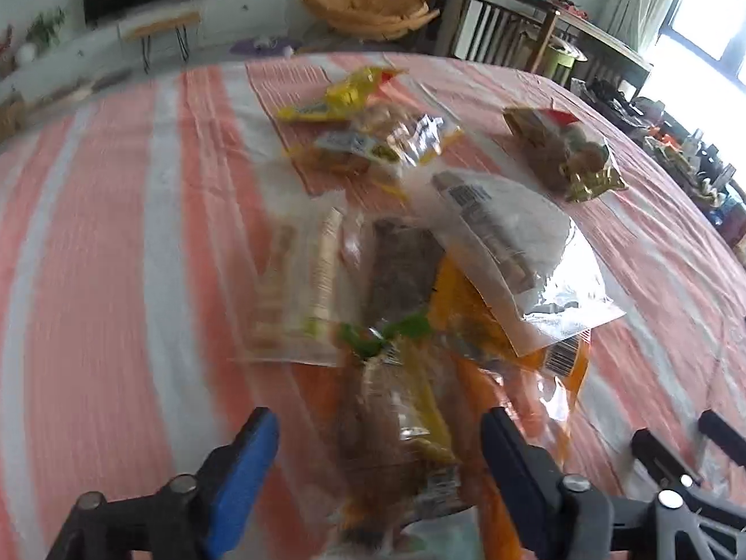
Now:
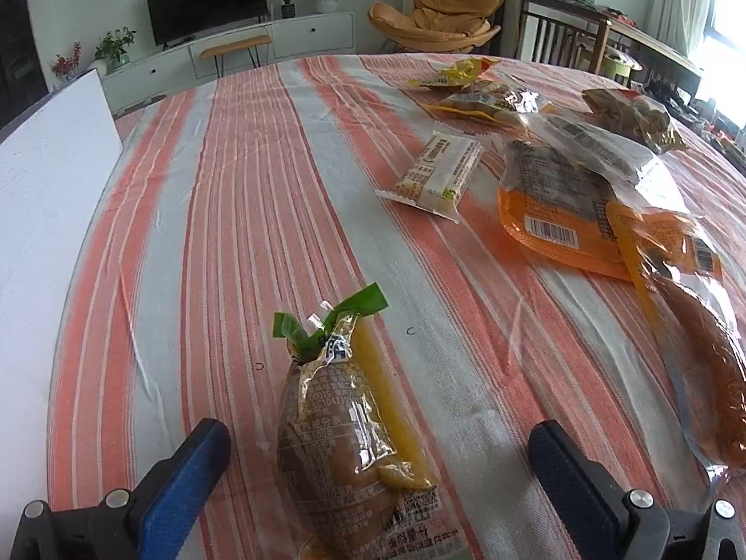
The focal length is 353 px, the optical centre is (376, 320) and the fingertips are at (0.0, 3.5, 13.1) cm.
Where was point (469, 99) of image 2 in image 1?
[340, 145]
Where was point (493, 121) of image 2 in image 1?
[367, 177]
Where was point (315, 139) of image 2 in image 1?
[151, 220]
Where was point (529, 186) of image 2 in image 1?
[377, 314]
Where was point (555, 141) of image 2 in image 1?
[435, 217]
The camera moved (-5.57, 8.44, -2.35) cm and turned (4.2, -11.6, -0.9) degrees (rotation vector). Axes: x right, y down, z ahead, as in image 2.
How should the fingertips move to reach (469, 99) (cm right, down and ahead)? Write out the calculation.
Match in image 1: (340, 145)
Lens distortion: too large to triangulate
Depth: about 24.5 cm
Right of the camera: about 7.7 cm
Down from the camera: about -18.4 cm
Offset = (right, down, depth) - fingertips = (7.7, -18.4, 24.5) - (0.0, 3.5, 13.1) = (7.7, -21.9, 11.4) cm
Between the fingers? no
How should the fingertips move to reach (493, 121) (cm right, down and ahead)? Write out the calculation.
Match in image 1: (367, 177)
Lens distortion: too large to triangulate
Depth: about 23.5 cm
Right of the camera: about 9.1 cm
Down from the camera: about -15.7 cm
Offset = (right, down, depth) - fingertips = (9.1, -15.7, 23.5) - (0.0, 3.5, 13.1) = (9.1, -19.2, 10.4) cm
Between the fingers? no
